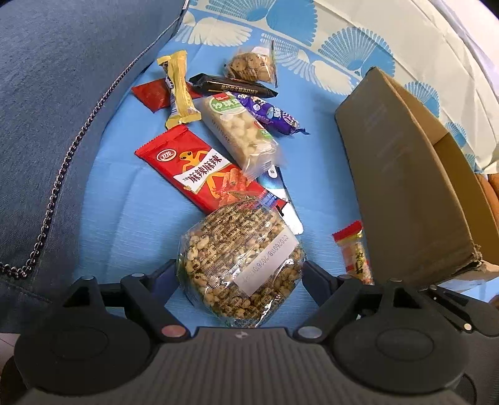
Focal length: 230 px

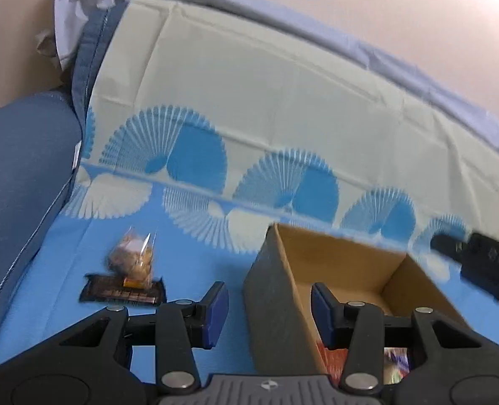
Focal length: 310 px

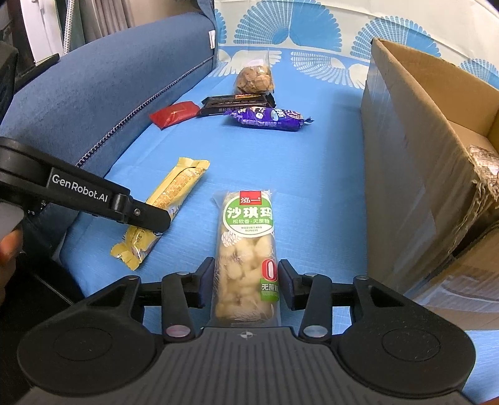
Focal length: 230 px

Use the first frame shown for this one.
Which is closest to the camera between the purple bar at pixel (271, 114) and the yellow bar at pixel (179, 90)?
The yellow bar.
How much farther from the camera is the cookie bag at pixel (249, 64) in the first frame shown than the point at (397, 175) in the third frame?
15.7 centimetres.
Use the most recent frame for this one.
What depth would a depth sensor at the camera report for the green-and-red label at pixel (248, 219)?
About 15.3 centimetres.
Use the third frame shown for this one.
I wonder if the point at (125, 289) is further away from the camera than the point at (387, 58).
No.
